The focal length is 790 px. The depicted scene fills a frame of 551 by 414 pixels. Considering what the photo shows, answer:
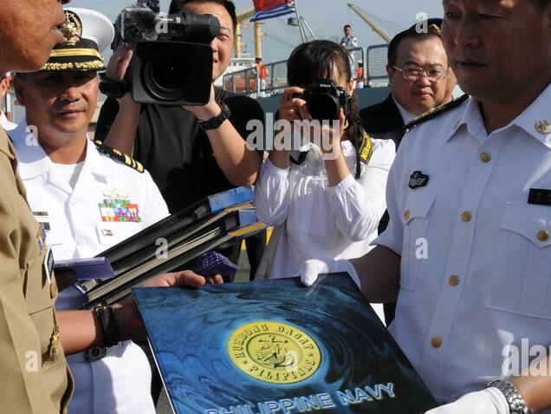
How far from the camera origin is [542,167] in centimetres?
222

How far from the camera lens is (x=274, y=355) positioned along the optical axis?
1951 mm

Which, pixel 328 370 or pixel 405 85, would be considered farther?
pixel 405 85

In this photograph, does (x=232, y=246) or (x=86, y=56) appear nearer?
(x=232, y=246)

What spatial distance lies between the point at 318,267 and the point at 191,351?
0.56 metres

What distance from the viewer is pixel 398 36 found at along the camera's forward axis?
16.3 ft

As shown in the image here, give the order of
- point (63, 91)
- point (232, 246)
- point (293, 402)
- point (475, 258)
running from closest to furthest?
point (293, 402), point (475, 258), point (232, 246), point (63, 91)

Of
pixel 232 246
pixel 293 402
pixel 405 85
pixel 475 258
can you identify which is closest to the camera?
pixel 293 402

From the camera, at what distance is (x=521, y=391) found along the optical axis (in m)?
2.03

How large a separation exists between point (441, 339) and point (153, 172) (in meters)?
2.37

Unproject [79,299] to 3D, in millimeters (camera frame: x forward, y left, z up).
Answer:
(2450, 603, -282)

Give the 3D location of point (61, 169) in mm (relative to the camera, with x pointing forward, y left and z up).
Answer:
(3401, 920, 161)

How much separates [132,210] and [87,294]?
1097mm

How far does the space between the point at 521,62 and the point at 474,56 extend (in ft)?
0.45

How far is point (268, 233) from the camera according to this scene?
445cm

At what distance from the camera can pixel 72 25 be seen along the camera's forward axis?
334 cm

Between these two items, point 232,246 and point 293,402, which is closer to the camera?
point 293,402

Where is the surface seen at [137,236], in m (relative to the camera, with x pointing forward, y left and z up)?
(2.44, 0.42, -0.09)

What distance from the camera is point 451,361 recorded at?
2238 mm

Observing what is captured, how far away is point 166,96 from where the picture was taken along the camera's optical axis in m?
3.14

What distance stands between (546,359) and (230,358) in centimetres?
84

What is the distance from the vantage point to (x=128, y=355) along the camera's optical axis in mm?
3220

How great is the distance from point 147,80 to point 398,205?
44.8 inches
